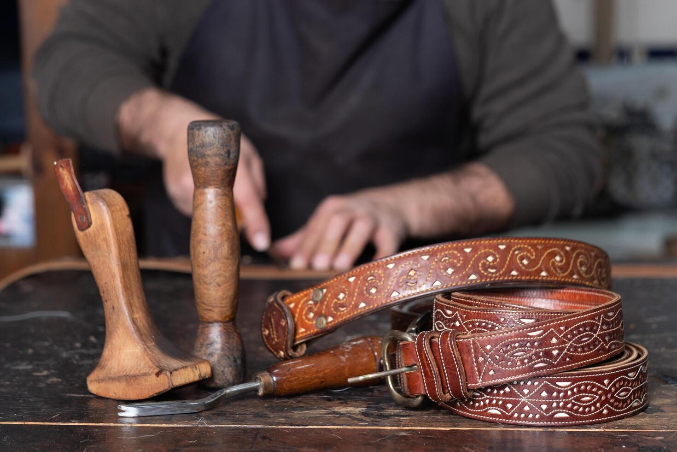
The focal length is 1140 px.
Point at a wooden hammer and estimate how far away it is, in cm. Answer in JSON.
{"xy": [217, 248], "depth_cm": 75.0}
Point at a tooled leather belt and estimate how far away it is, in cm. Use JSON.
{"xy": [486, 329], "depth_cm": 72.5}
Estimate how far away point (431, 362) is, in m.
0.71
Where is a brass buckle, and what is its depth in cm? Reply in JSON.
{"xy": [402, 370], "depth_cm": 71.9}
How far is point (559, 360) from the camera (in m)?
0.70
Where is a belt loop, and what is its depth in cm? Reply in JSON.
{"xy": [440, 366], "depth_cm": 71.0}
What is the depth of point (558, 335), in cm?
69.9
